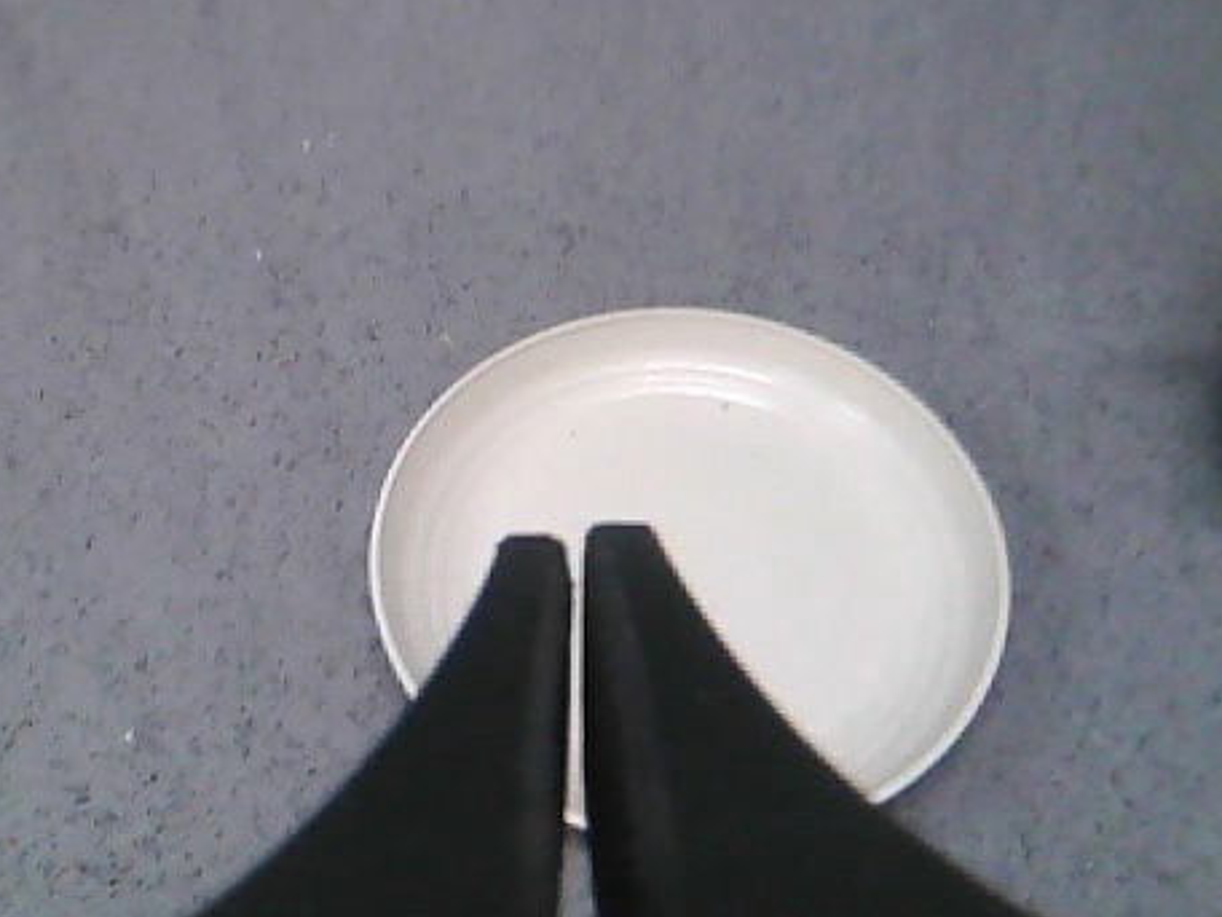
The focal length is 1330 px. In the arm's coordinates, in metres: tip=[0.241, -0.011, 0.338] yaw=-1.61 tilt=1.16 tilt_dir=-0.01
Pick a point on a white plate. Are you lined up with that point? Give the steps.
White plate: pixel (789, 475)
Spot straight below the gripper: below the image
Error right in the image ~ 0.070 m
Error up in the image ~ 0.213 m
Image right, in the arm's axes = (cos(yaw), sin(yaw)) = (cos(-1.61), sin(-1.61)) = (-0.039, -0.999)
Image up, in the arm's axes = (-sin(yaw), cos(yaw)) = (0.999, -0.039)
Move = error right * image right + error up * image up = 0.070 * (-0.039, -0.999) + 0.213 * (0.999, -0.039) = (0.210, -0.078) m
Goal = tip + move = (0.241, -0.011) + (0.210, -0.078) = (0.451, -0.089) m
Length of the move = sqrt(0.210**2 + (-0.078)**2) = 0.224 m
Lined up (within 0.02 m)? 0.224 >= 0.02, so no
